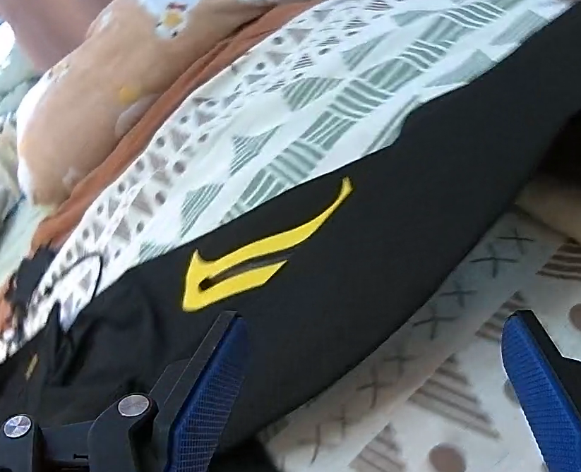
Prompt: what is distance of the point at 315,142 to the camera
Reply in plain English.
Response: In camera coordinates, the point at 315,142 has a depth of 15.5 inches.

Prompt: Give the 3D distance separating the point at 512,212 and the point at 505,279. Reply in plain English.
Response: Measured point to point, the point at 512,212 and the point at 505,279 are 1.8 inches apart.

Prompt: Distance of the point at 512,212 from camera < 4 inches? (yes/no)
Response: No

